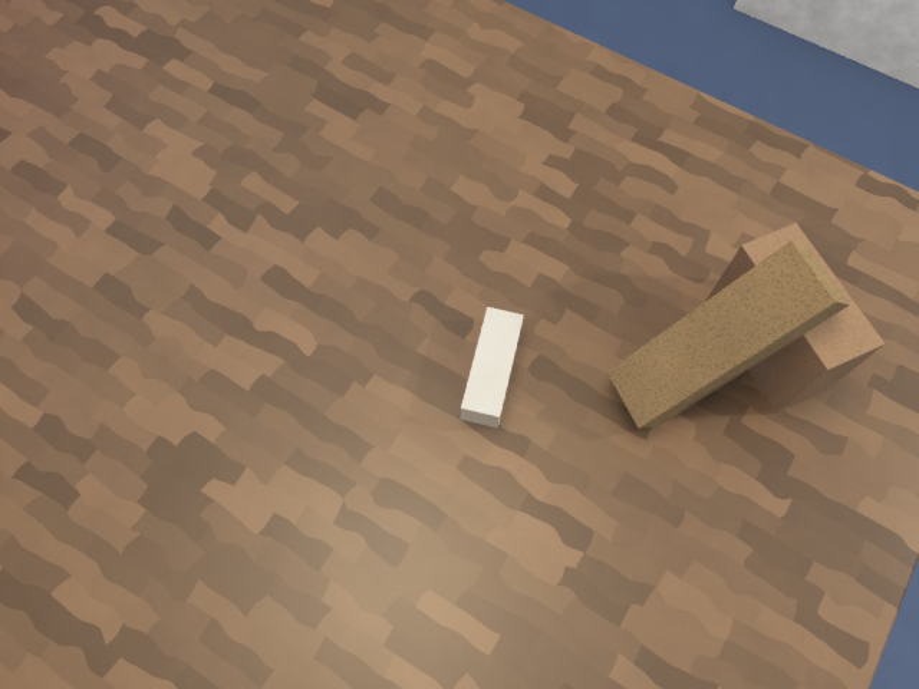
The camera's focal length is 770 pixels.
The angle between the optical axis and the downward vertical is 24°.
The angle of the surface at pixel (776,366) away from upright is 0°.
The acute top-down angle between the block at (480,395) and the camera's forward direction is 13°.
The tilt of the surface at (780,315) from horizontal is 45°.
